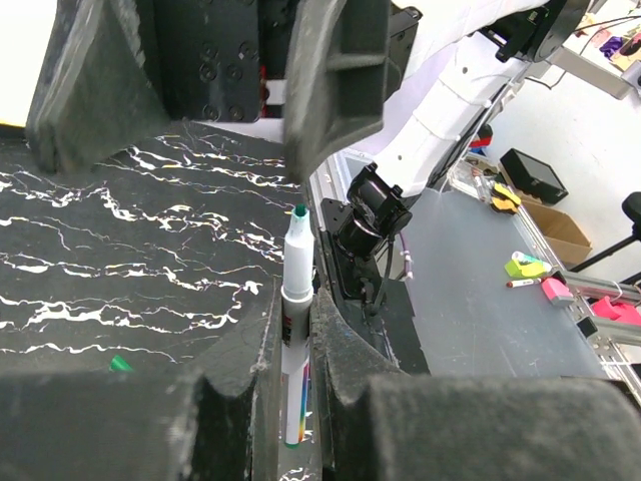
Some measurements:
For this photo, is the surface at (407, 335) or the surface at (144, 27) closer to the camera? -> surface at (144, 27)
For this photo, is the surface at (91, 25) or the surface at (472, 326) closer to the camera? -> surface at (91, 25)
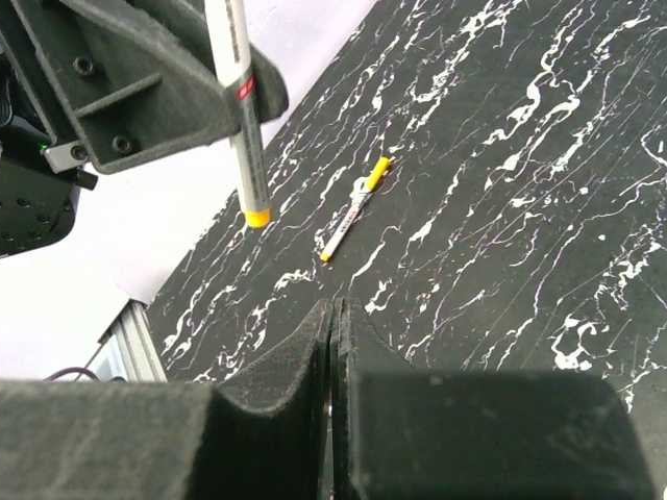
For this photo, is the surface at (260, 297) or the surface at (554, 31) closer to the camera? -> surface at (554, 31)
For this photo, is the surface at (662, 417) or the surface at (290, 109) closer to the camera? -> surface at (662, 417)
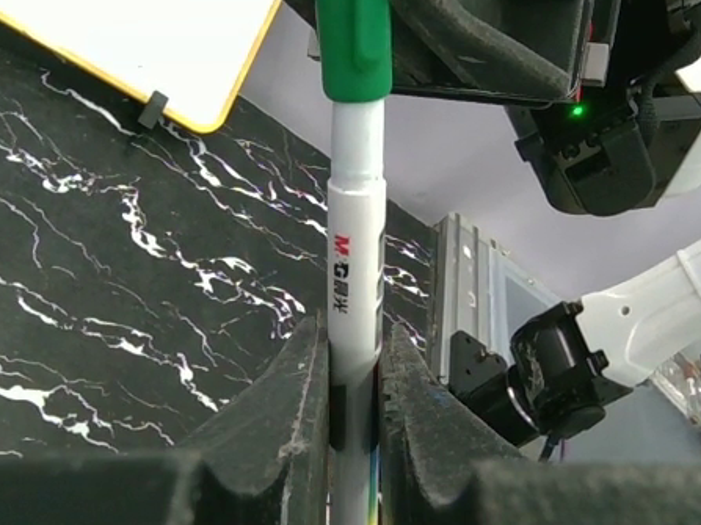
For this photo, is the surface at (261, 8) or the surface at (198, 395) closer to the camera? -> surface at (198, 395)
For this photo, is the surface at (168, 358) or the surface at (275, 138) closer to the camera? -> surface at (168, 358)
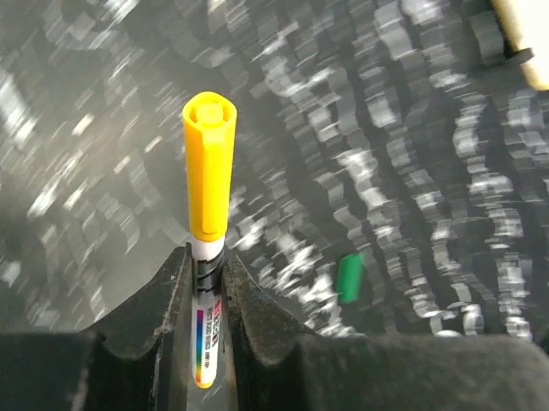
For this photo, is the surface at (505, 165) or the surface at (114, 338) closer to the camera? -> surface at (114, 338)
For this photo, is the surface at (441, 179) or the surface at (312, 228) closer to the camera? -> surface at (312, 228)
